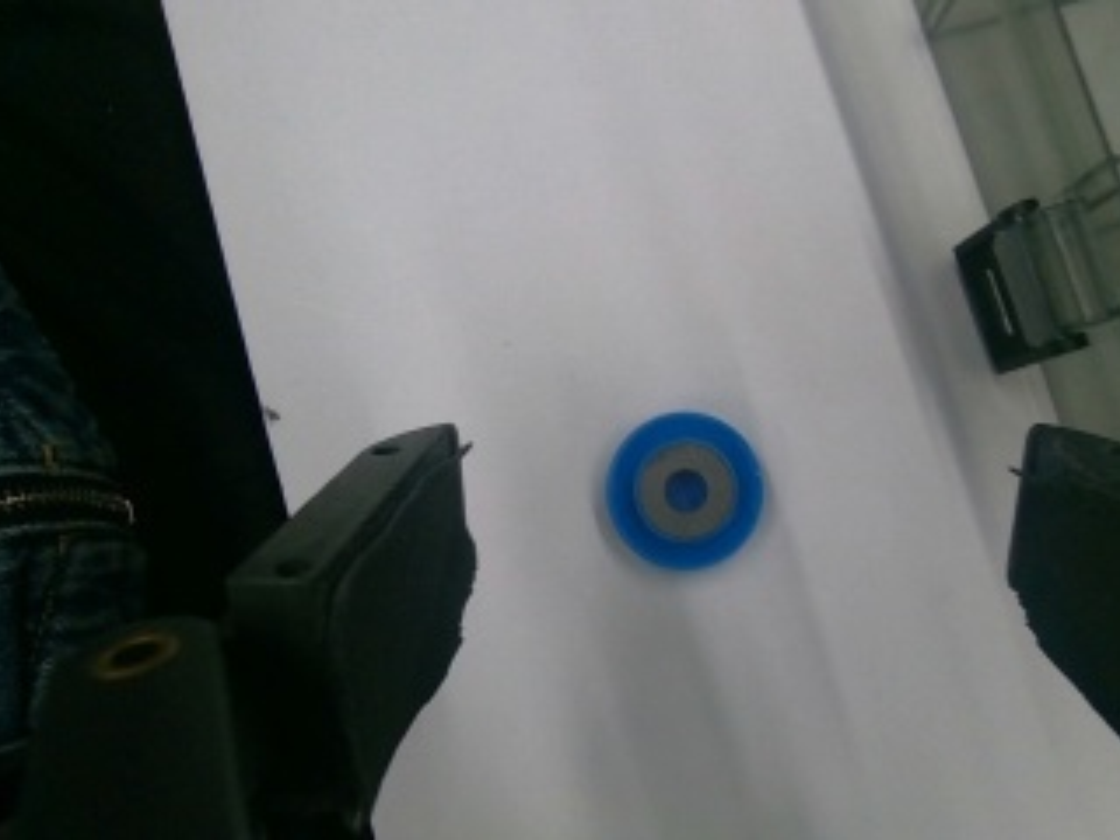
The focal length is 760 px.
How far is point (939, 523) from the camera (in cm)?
14.9
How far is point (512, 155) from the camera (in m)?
0.153
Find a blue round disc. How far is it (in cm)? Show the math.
Location: (684, 481)
Endpoints: (607, 491), (761, 491)
Apparent size = 761 - 607 = 154 px
Real size: about 2.9 cm
Distance = focal length * real size / apparent size = 760 * 2.9 / 154 = 14.3 cm
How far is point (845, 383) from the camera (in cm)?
15.1
